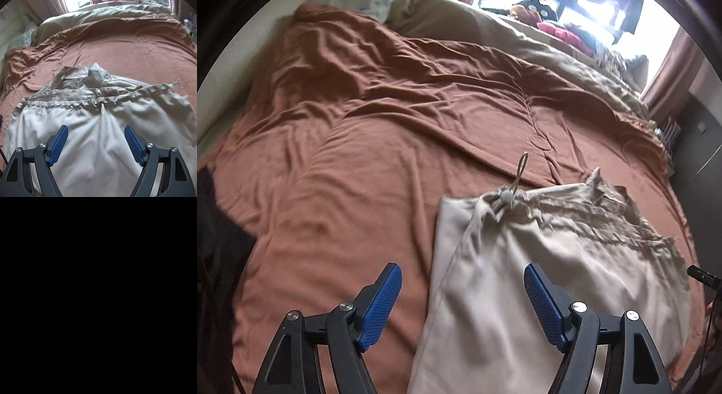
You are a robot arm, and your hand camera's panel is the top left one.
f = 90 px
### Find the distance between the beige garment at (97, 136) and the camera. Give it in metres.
0.180 metres.

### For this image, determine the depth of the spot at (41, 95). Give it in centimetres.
30.3 centimetres.

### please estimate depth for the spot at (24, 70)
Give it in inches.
21.4 inches.

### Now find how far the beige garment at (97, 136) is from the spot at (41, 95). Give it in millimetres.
261 millimetres.

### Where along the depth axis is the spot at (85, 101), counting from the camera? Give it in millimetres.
237 millimetres.

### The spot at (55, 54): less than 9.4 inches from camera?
No.

